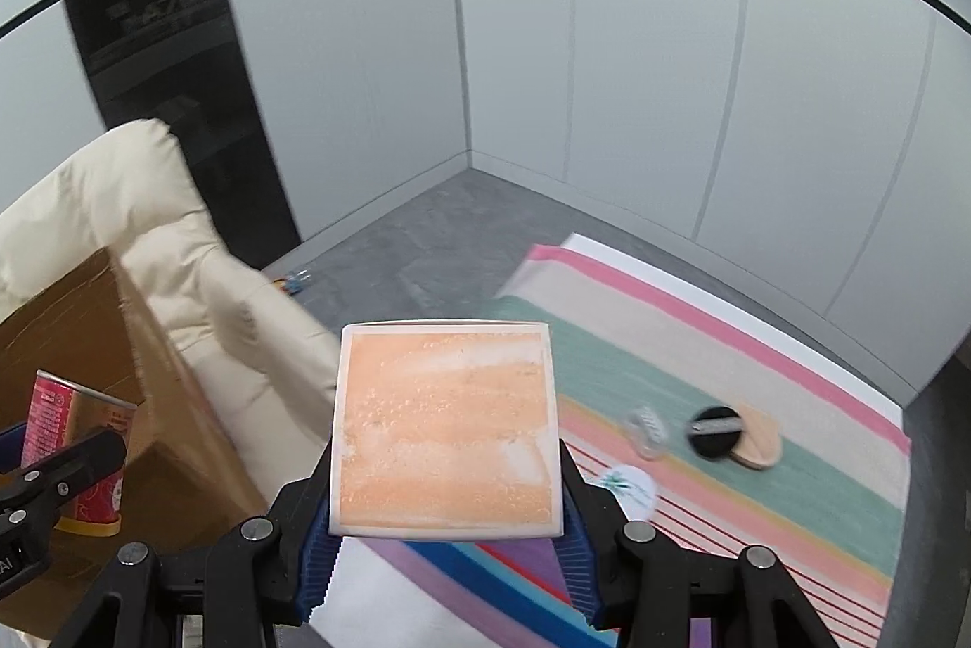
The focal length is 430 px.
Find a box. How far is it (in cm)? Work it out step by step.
Pixel: (446, 411)
Edges: (332, 430), (557, 430)
Size in the image = 557 - 332 = 225 px
Physical size ≈ 4.9 cm
Depth = focal length * physical size / size in the image = 430 * 4.9 / 225 = 9.4 cm
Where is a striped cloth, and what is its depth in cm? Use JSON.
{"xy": [634, 334], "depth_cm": 43.8}
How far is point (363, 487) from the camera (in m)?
0.087
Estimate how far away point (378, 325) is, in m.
0.100
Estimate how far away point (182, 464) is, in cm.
22.4
